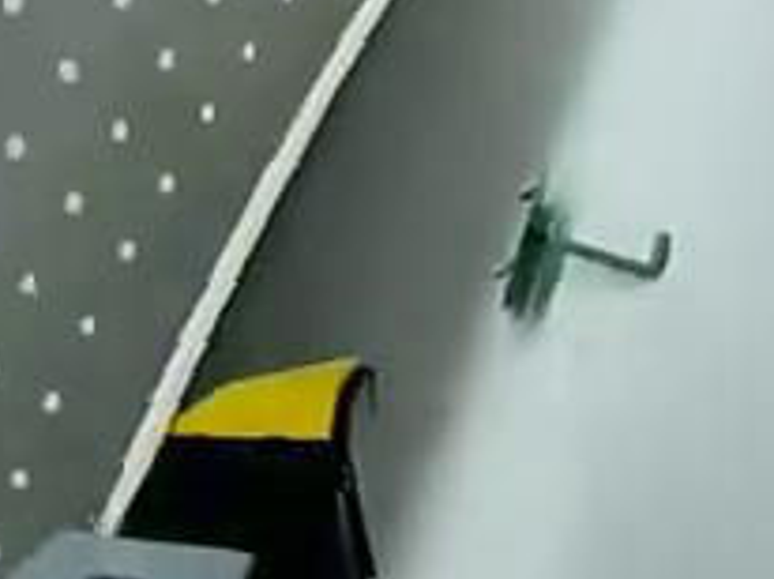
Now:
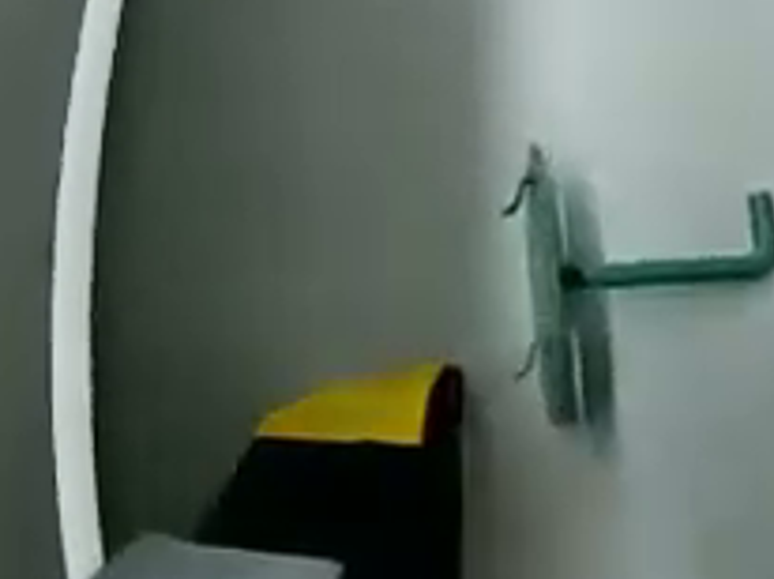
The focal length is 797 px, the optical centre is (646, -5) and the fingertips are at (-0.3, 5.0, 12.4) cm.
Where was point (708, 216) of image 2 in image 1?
[633, 235]
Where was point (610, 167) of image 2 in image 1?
[599, 193]
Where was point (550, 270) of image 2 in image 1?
[533, 220]
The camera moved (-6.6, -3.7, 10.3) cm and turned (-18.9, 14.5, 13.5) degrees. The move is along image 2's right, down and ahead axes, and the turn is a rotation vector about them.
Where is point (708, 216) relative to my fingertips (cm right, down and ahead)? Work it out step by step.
Same point in image 1: (633, 235)
Lens distortion: small
With the camera's turn undone = (633, 235) rotated by (18.9, -14.5, -13.5) degrees = (457, -10)
Parallax in x = 457 − 708 = -251 px
Pixels from centre = 457 − 646 = -189 px
Depth = (focal length × move right − pixels from centre × move ahead) ÷ parallax = (797 × (-6.6) − (-189) × 10.3) ÷ (-251) = (-5260.2 − (-1946.7)) ÷ (-251) = -3313.5 ÷ (-251) = 13.2 cm
Right of the camera ≈ 1.1 cm
Down from the camera ≈ 3.8 cm
Offset = (right, down, depth) − fingertips = (1.1, 3.8, 13.2) − (-0.3, 5.0, 12.4) = (1.4, -1.2, 0.8) cm
Would closing now pinch that exact spot? maybe
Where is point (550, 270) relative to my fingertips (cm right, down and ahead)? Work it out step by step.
Same point in image 1: (533, 220)
Lens distortion: small
With the camera's turn undone = (533, 220) rotated by (18.9, -14.5, -13.5) degrees = (352, 3)
Parallax in y = 3 − 270 = -267 px
Pixels from centre = 3 − (-5) = 8 px
Depth = (focal length × move down − pixels from centre × move ahead) ÷ parallax = (797 × (-3.7) − 8 × 10.3) ÷ (-267) = (-2948.9 − 82.4) ÷ (-267) = -3031.3 ÷ (-267) = 11.4 cm
Right of the camera ≈ -1.4 cm
Down from the camera ≈ 4.1 cm
Offset = (right, down, depth) − fingertips = (-1.4, 4.1, 11.4) − (-0.3, 5.0, 12.4) = (-1.1, -0.9, -1.0) cm
Would closing now pinch that exact spot? yes
